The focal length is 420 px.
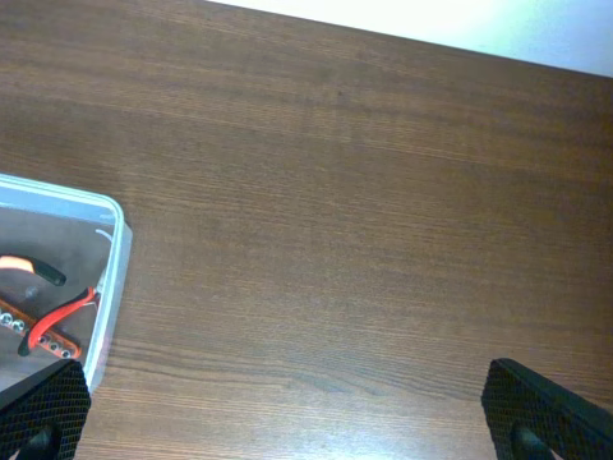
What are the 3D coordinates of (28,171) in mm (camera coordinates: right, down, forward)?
(-288, -60, 408)

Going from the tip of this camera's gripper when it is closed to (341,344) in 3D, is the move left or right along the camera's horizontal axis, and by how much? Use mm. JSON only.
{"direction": "right", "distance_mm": 43}

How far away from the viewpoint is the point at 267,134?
468mm

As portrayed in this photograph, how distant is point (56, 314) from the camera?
14.47 inches

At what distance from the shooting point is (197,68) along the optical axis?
0.46 metres

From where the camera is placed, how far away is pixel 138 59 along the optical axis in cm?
45.0

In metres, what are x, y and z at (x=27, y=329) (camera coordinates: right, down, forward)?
(-0.264, 0.094, 0.372)

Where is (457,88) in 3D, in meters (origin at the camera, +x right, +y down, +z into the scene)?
(0.189, -0.177, 0.530)

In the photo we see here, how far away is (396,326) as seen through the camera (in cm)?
46.5

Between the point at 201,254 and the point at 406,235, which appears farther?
the point at 406,235

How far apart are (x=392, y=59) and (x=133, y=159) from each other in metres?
0.33

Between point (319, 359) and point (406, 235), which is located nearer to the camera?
point (319, 359)

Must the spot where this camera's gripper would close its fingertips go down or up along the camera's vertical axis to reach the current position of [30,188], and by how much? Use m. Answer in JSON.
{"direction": "up", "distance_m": 0.070}

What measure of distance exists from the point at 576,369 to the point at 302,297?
33.8cm

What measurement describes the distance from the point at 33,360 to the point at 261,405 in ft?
0.75

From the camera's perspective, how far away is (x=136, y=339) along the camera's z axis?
0.41 meters

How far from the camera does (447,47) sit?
0.54 meters

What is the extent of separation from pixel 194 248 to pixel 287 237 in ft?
0.33

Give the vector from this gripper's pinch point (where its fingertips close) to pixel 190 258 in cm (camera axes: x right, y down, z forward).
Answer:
(-11.5, -0.4, 33.5)

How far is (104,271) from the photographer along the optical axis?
40.3 centimetres

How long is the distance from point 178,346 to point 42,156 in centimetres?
24.3

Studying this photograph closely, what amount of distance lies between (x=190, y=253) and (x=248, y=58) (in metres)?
0.24

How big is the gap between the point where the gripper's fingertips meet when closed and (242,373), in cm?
35.2

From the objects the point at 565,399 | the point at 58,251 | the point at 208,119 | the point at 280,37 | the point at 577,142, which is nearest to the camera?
the point at 565,399

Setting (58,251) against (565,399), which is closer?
(565,399)

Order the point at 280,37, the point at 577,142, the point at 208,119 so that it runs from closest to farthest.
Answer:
the point at 208,119, the point at 280,37, the point at 577,142

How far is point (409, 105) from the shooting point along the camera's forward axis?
0.51 meters
